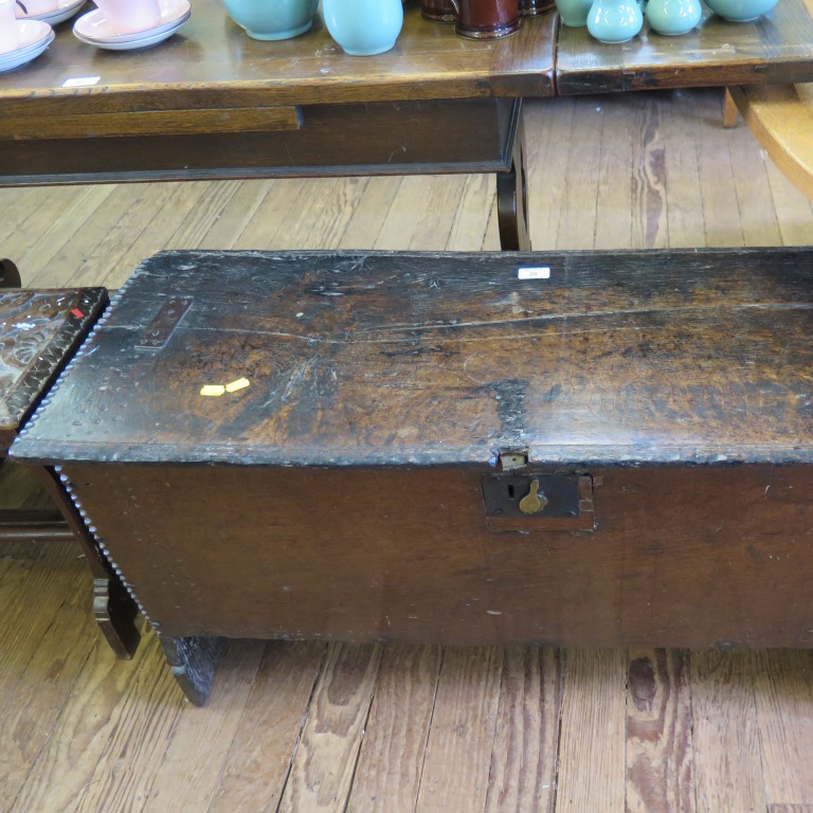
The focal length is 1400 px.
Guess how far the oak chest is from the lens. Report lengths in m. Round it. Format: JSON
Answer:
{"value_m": 1.5}
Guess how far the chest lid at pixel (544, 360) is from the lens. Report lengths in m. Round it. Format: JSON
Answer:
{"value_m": 1.6}
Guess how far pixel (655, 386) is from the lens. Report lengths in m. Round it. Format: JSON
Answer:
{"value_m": 1.6}
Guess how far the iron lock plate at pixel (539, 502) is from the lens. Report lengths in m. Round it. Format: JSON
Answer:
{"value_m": 1.5}
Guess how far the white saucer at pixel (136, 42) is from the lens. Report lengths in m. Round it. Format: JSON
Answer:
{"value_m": 1.8}
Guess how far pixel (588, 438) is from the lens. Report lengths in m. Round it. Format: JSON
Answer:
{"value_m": 1.5}
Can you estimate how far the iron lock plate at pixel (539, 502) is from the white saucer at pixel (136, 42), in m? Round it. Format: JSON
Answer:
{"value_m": 0.8}
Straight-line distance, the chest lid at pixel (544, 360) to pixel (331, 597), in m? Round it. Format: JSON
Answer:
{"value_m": 0.4}
